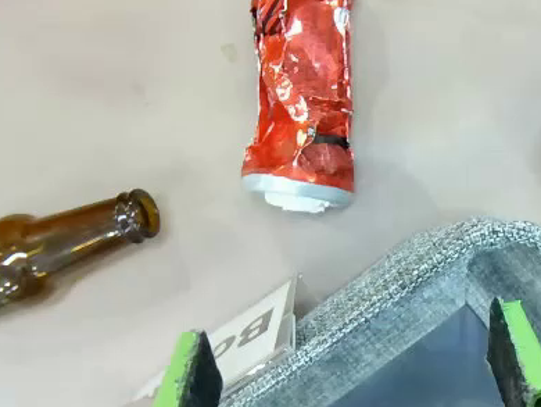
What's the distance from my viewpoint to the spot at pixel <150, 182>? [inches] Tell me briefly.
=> The spot at pixel <150, 182> sits 11.0 in from the camera.
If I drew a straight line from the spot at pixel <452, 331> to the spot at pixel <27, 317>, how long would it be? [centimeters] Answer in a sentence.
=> The vector from the spot at pixel <452, 331> to the spot at pixel <27, 317> has a length of 25.8 cm.
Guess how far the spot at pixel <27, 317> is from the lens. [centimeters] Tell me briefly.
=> The depth of the spot at pixel <27, 317> is 29.9 cm.
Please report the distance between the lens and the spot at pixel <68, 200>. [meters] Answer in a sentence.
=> The distance from the camera to the spot at pixel <68, 200> is 0.295 m.
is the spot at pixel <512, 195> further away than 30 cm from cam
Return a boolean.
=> False
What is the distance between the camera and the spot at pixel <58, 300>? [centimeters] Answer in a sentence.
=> The spot at pixel <58, 300> appears at a camera distance of 29.2 cm.
